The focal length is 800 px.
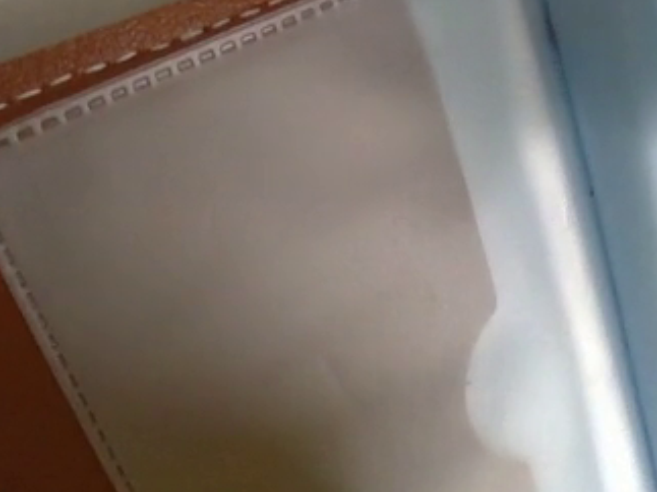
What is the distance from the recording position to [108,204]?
77mm

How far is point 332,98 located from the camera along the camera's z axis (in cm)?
8.5

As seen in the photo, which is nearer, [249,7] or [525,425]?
[249,7]

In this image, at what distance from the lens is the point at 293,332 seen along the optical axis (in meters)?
0.087

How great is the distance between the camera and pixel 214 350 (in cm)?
8.3

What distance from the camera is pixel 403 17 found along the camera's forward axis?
0.087 m

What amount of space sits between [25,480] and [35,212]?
27 mm

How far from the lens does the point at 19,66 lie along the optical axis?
0.237 feet

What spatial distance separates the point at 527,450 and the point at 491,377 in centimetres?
1.2

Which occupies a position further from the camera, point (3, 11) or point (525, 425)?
point (525, 425)

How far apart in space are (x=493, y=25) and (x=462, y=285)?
0.030 metres

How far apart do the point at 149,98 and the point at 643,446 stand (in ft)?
0.267

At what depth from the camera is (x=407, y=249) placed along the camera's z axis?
0.299 ft

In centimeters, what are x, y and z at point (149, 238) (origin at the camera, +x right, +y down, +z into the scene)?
(-1.8, -0.1, 7.9)

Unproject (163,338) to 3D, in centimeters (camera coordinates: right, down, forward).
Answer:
(-1.7, 0.9, 8.1)

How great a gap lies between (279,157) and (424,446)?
1.53 inches

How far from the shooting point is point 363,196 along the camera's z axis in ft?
0.290

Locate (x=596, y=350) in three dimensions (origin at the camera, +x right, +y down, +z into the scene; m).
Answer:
(0.035, 0.014, 0.104)

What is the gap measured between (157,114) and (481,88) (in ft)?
0.122

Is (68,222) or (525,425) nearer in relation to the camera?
(68,222)

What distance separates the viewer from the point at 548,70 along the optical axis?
0.095 meters
